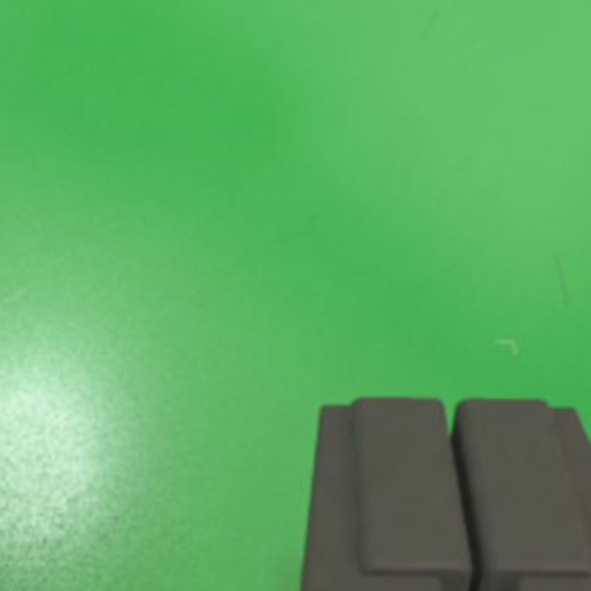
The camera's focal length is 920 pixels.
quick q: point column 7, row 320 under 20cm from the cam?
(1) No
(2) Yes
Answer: 2
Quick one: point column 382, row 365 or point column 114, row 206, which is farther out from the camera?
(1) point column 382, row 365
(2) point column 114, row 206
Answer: 1
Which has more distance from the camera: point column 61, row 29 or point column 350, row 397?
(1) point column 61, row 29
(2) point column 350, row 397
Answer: 2
